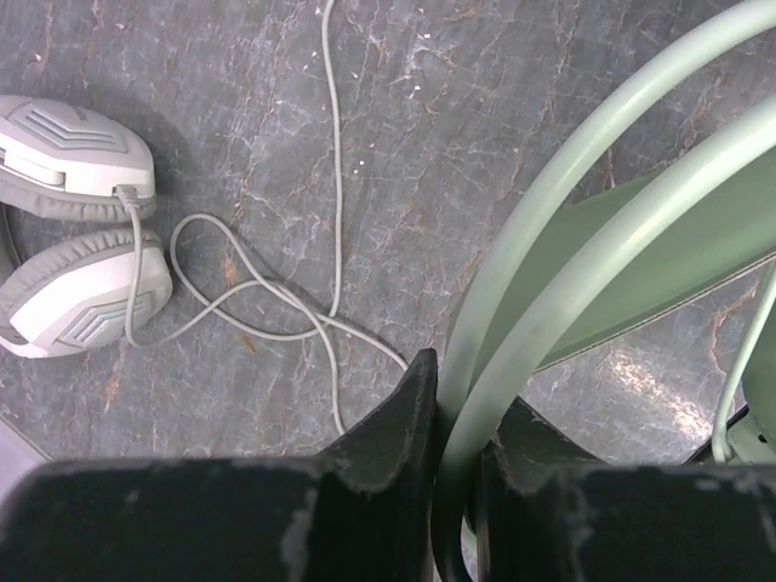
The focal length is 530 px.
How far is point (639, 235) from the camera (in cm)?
8.2
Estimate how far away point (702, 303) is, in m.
0.32
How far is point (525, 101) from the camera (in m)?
0.32
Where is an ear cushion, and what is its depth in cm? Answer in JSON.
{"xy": [102, 245], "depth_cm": 32.0}
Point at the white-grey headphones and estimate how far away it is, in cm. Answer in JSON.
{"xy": [38, 157], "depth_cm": 29.7}
